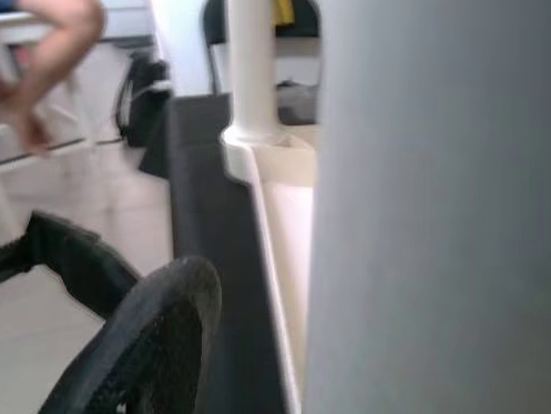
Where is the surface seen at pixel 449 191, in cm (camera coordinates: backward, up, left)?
(-8.2, 0.3, -3.2)

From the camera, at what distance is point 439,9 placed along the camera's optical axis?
0.255 feet

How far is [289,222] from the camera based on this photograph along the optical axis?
0.338 metres

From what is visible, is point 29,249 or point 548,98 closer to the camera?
point 548,98

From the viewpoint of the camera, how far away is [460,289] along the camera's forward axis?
0.276ft

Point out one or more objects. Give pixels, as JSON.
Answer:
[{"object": "chair", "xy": [41, 23]}]

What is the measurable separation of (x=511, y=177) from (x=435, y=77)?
22mm

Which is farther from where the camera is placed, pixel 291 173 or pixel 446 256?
pixel 291 173

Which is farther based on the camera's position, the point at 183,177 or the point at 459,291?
the point at 183,177

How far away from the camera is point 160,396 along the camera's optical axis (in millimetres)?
67

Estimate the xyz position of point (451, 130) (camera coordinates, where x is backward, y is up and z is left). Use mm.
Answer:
(-80, 14, -32)

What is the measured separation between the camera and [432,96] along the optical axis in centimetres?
8.1

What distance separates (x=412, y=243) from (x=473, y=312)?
17 mm

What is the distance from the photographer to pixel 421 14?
0.081m

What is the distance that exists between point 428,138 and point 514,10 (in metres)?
0.024

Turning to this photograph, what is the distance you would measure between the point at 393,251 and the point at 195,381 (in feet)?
0.152

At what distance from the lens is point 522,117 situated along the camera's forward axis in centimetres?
7.3

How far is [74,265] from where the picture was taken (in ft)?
0.603
